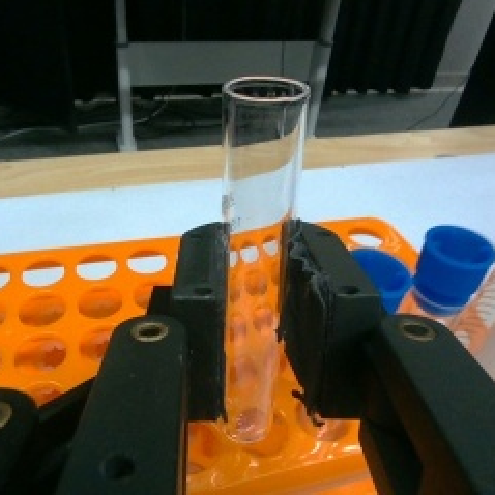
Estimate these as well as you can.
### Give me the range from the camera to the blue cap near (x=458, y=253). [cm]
around 10.9 centimeters

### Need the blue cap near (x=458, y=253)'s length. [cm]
around 2.2 centimeters

